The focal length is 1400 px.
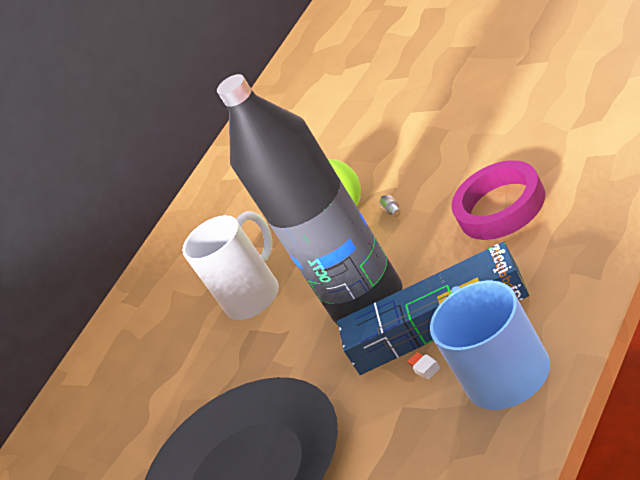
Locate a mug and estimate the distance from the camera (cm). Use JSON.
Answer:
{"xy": [233, 264], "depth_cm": 158.3}

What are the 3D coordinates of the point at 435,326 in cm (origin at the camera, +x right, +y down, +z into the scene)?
(11.0, 8.2, 133.4)

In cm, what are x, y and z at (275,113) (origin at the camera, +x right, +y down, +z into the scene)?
(-4.4, -12.6, 139.2)

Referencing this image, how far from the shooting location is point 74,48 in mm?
1921

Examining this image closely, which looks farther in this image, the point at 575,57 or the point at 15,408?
the point at 15,408

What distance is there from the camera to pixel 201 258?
5.167ft

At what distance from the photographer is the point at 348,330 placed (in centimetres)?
145.9

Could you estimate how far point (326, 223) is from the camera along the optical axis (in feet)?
4.713

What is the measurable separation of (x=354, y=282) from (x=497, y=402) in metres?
0.231

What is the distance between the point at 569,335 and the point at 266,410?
332 mm

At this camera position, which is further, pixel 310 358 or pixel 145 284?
pixel 145 284

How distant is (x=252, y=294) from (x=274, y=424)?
19.9 centimetres

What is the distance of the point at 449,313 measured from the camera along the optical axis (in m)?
1.352

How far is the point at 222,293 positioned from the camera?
5.268ft

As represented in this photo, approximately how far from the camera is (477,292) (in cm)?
134.9

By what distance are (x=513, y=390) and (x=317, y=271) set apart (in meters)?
0.266

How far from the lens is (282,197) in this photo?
1.410 meters

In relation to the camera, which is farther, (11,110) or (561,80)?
(11,110)
